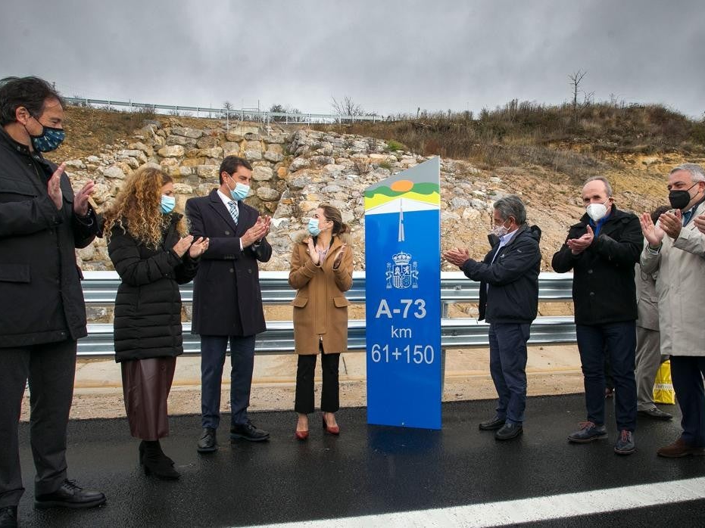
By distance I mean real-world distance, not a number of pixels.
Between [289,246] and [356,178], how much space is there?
3.67 meters

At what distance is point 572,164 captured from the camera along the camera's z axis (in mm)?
19579

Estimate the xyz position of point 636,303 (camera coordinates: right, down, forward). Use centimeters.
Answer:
(226, 32, 457)

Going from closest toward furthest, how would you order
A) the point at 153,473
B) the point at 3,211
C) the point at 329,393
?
the point at 3,211 → the point at 153,473 → the point at 329,393

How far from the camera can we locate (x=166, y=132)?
67.7 feet

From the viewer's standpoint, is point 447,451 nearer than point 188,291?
Yes

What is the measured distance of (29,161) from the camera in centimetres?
350

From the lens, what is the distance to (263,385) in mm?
6114

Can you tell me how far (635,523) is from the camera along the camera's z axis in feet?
10.0

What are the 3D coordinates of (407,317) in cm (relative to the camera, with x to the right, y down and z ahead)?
(47, 46, 508)

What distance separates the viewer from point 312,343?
487 cm

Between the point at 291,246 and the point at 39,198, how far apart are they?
994 cm

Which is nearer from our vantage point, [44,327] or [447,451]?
[44,327]

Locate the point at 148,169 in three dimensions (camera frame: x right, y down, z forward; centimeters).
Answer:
(-142, -67, 427)

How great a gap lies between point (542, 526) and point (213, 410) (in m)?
2.50

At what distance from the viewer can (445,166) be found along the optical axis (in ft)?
54.8

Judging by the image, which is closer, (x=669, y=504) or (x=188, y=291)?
(x=669, y=504)

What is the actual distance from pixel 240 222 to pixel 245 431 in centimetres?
165

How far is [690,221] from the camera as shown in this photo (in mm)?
4172

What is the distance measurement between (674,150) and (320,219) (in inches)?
911

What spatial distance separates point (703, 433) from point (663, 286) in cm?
109

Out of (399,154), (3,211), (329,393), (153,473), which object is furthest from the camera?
(399,154)

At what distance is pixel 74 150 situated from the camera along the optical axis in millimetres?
18512
